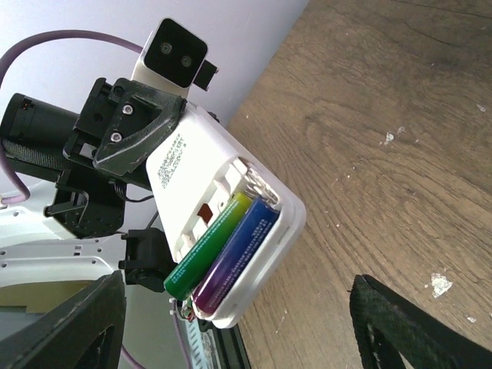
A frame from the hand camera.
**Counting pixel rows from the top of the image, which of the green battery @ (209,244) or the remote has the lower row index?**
the remote

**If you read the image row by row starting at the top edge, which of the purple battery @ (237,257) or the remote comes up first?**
the remote

